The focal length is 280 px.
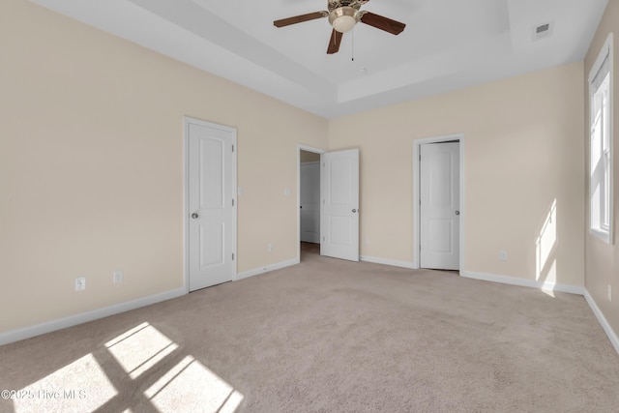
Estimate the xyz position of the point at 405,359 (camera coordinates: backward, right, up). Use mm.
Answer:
(-1995, 678, -1077)

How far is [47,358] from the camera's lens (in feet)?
6.63

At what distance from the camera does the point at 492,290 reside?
11.5ft

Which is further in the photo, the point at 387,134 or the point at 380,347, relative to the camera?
the point at 387,134

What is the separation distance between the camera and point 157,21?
2.62m

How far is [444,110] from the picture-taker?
14.2ft

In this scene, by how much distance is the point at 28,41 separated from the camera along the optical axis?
7.68 feet

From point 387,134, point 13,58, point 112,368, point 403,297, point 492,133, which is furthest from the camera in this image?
point 387,134

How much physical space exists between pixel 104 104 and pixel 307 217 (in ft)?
17.7

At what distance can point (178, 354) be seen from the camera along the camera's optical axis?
81.6 inches

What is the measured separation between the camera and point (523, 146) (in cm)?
368

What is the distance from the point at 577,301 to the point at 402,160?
282 centimetres

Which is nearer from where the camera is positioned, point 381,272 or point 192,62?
point 192,62

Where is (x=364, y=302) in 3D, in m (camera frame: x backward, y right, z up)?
(-3.12, 0.60, -1.05)

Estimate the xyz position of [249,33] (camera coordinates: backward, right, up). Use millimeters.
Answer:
(-3273, -699, 2002)

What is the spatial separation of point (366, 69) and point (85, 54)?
3343 mm

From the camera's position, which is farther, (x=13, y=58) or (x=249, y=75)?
(x=249, y=75)

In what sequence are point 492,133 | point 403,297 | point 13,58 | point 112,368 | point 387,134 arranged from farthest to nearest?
point 387,134, point 492,133, point 403,297, point 13,58, point 112,368

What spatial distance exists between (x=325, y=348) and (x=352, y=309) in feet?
2.77

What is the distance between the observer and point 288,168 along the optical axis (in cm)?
482

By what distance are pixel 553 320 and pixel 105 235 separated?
4.31 m

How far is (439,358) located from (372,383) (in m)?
0.59

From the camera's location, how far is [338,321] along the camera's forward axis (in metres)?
2.62
